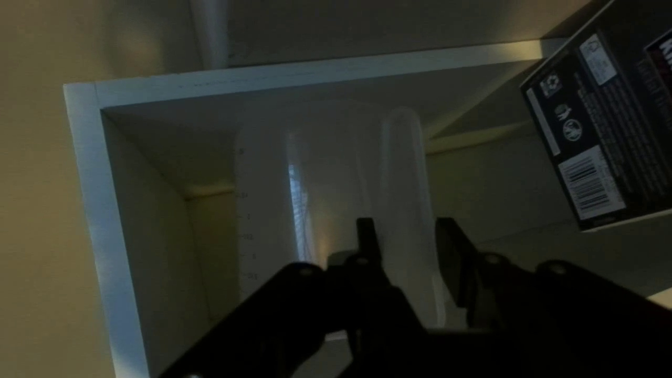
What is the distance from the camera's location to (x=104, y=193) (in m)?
0.173

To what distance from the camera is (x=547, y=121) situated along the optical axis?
0.258 m

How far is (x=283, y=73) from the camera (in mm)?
199

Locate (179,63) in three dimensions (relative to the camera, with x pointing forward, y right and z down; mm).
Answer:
(560, -231, -186)

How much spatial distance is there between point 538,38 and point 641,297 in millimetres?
194

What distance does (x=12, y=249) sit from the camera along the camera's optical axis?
0.492 m

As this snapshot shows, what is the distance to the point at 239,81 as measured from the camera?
193mm

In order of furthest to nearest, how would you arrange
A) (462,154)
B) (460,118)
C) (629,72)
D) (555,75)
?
(462,154), (460,118), (555,75), (629,72)

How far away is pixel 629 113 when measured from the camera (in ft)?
0.670

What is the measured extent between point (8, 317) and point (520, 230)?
0.756 meters

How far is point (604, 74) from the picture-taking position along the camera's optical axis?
8.38 inches

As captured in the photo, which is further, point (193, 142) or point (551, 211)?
point (551, 211)

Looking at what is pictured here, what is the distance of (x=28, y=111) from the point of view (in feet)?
1.665

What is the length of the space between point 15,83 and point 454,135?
57.7cm

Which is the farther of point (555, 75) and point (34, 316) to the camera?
point (34, 316)

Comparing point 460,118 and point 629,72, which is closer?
point 629,72

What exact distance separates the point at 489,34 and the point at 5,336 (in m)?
0.631

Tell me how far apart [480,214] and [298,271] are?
58.5 cm

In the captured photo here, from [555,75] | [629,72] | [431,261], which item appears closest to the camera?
[431,261]

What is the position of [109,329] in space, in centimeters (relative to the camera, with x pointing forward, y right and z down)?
(16.6, -9.8, 6.0)

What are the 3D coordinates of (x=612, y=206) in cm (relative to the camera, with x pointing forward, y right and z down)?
(22.5, 16.0, 0.9)

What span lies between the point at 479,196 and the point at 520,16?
0.476 m

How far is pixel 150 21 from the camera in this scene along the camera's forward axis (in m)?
0.554
